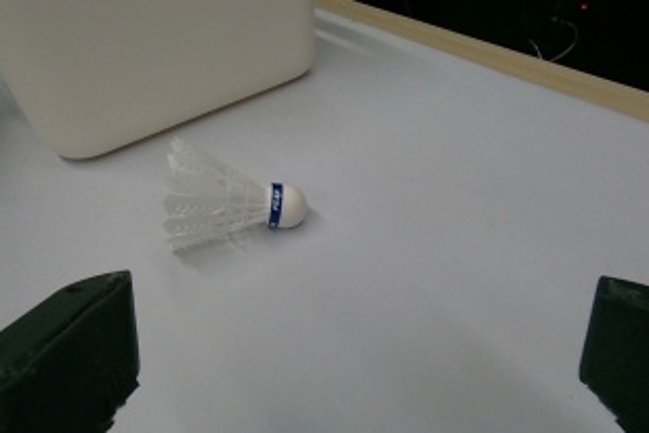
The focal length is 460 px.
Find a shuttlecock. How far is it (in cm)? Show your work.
Pixel: (225, 207)
Opposite edges: (166, 195), (303, 195)
Span in pixels = 303 − 166 = 137 px
Actual span ≈ 7.8 cm
Distance = focal length × actual span / span in pixels = 460 × 7.8 / 137 = 26.2 cm
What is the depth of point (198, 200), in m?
0.246
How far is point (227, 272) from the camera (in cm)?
25.2
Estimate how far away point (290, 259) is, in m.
0.256
